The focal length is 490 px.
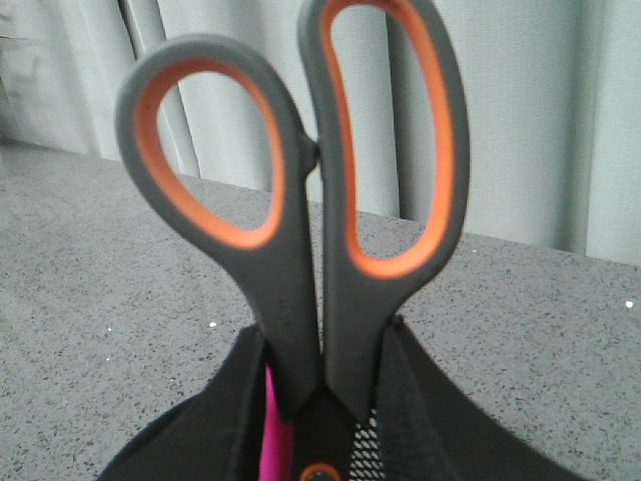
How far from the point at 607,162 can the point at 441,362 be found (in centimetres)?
18.8

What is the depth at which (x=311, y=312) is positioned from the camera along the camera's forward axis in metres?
0.121

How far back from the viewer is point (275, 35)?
47.6 cm

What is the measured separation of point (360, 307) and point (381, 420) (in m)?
0.027

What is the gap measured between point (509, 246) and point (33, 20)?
0.665 metres

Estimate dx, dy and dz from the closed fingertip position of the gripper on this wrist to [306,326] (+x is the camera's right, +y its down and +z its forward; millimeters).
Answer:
(-5, -8, 2)

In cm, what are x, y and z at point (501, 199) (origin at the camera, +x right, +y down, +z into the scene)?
(13.9, -2.4, 38.7)

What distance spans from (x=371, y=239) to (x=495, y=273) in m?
0.108

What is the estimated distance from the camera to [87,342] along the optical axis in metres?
0.324

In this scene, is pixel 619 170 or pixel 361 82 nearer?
pixel 619 170

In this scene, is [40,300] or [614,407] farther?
[40,300]

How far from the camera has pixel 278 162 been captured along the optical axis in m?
0.119

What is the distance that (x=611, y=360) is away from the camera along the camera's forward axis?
0.881 feet

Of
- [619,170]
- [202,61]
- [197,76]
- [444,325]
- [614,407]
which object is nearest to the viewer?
[202,61]

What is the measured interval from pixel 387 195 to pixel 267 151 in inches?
5.90

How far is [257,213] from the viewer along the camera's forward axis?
19.14 inches

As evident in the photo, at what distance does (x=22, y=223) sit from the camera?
0.519m

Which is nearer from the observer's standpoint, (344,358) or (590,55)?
(344,358)

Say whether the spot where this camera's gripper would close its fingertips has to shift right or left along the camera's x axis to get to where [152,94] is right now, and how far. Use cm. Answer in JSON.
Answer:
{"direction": "left", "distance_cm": 4.0}

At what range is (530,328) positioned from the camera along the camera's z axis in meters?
0.298

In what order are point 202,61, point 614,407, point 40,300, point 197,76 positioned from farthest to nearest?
point 197,76 → point 40,300 → point 614,407 → point 202,61

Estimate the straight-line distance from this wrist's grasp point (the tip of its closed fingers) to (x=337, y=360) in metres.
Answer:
0.005

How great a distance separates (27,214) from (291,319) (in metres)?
0.531

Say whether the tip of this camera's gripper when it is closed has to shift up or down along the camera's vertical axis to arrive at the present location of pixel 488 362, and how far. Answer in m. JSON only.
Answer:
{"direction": "down", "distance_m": 0.042}

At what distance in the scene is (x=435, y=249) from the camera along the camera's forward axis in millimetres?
129

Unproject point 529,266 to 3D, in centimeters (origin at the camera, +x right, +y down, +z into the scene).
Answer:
(14.9, 2.6, 35.9)

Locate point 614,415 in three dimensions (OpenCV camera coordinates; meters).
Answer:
(0.139, 0.088, 0.236)
